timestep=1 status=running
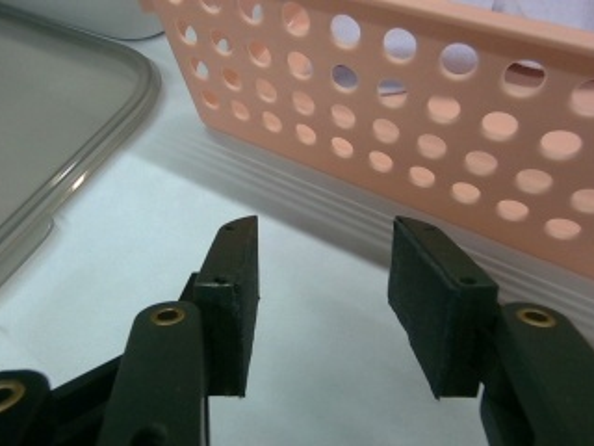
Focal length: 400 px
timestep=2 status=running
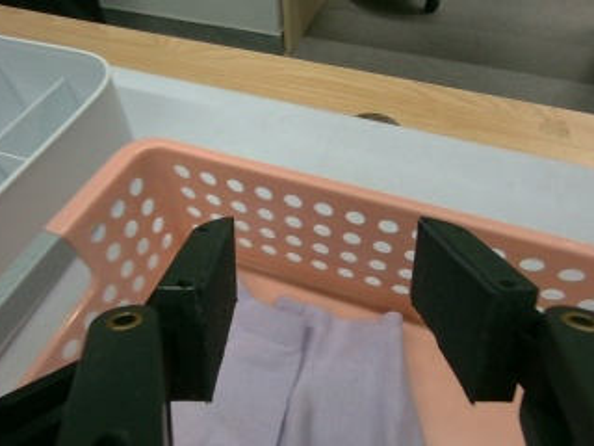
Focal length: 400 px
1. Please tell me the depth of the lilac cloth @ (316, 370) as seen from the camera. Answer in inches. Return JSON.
{"result_in": 7.7}
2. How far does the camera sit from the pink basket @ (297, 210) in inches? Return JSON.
{"result_in": 7.6}
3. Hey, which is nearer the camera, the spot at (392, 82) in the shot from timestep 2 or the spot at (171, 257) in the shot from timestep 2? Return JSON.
{"result": "spot at (171, 257) in the shot from timestep 2"}
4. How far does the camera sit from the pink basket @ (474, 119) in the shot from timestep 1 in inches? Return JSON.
{"result_in": 4.3}
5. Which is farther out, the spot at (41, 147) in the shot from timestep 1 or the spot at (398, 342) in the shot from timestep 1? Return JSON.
{"result": "spot at (41, 147) in the shot from timestep 1"}
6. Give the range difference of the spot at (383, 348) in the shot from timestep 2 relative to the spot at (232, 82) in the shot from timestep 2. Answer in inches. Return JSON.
{"result_in": -7.8}
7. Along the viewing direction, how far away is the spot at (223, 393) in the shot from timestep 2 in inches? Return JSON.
{"result_in": 7.5}
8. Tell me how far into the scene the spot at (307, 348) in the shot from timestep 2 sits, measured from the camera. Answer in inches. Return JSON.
{"result_in": 8.0}
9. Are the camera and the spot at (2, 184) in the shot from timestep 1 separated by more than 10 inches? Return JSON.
{"result": false}
